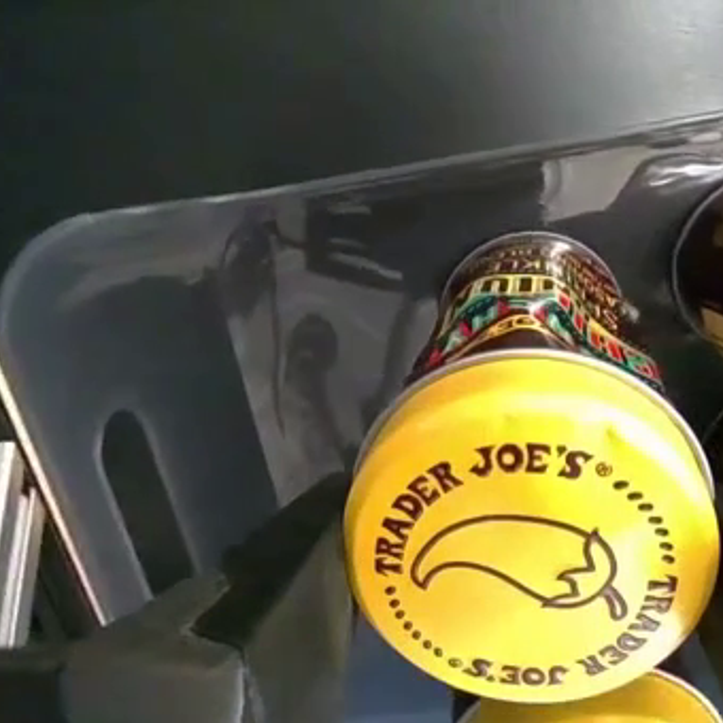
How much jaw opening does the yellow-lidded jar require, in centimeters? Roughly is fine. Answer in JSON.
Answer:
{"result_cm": 5}
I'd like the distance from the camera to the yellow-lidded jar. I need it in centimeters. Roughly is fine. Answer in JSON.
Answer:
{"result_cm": 8}
